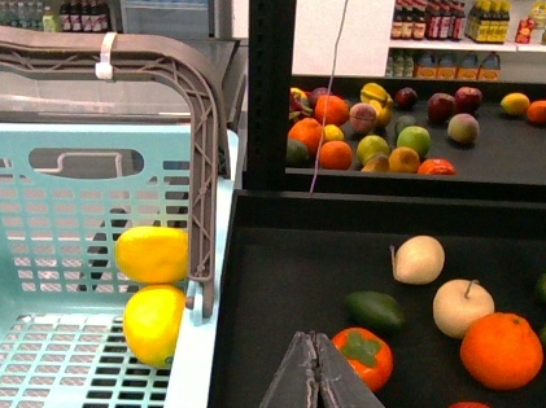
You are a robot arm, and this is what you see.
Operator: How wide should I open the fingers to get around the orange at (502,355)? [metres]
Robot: 0.093
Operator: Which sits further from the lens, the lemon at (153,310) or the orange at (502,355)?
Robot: orange
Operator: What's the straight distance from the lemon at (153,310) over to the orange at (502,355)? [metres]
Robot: 0.435
